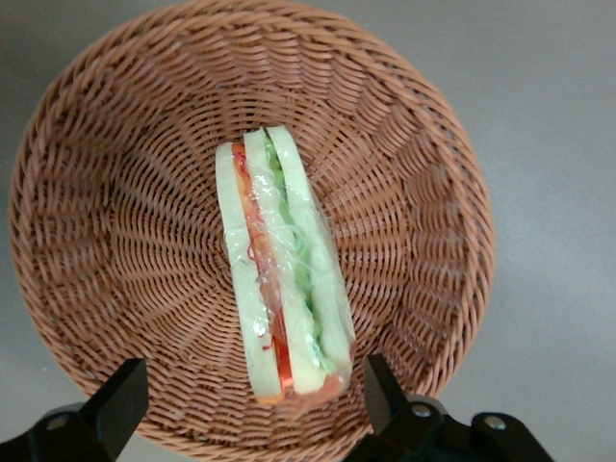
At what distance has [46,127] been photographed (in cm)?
21.1

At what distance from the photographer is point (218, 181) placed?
200mm

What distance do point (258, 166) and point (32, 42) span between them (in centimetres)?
19.9

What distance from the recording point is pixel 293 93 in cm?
23.5

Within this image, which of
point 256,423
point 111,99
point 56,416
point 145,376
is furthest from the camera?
point 256,423

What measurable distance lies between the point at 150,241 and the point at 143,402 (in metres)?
0.148

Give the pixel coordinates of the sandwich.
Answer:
(280, 269)

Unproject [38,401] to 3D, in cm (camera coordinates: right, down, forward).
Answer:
(-24.0, 14.6, 32.7)

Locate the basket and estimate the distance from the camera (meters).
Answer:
[87,192], 0.251 meters

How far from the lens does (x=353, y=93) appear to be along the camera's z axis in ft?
0.713

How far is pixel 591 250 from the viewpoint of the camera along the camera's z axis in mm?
267

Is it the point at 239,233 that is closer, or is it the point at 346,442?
the point at 239,233

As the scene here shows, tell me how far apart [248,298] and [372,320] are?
129 millimetres

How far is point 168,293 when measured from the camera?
27.7 cm

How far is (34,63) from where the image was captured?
0.851ft

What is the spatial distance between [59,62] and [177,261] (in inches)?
6.30

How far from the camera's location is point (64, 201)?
242mm

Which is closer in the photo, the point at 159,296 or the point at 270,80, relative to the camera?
the point at 270,80

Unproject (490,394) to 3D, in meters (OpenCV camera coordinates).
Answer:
(0.144, 0.127, 0.298)
